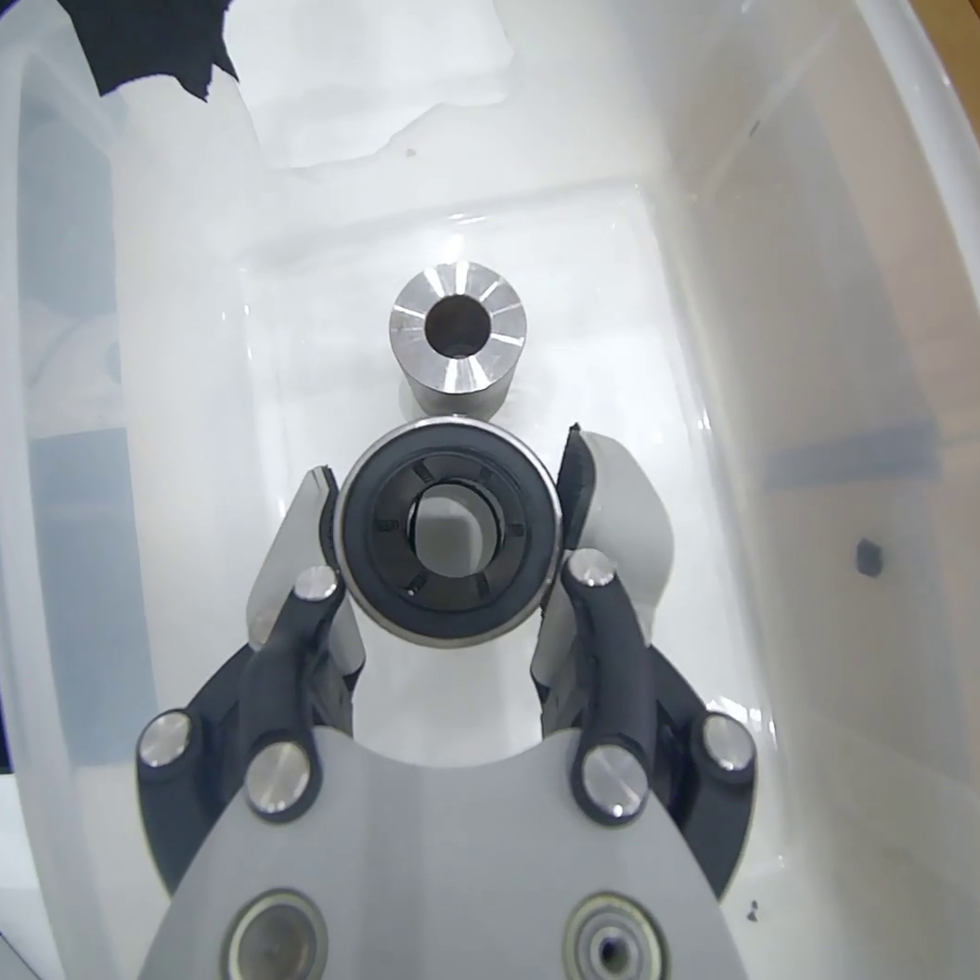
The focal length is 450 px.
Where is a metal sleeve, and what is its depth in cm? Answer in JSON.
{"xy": [458, 385], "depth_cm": 11.9}
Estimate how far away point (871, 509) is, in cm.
10.6
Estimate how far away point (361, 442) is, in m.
0.169
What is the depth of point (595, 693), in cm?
6.7
